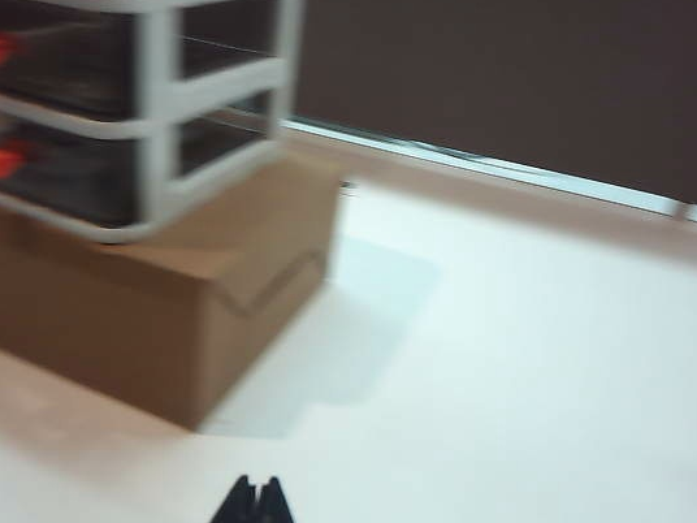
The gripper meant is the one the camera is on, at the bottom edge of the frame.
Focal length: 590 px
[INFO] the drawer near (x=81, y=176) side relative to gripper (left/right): left
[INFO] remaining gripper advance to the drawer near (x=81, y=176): 17.1cm
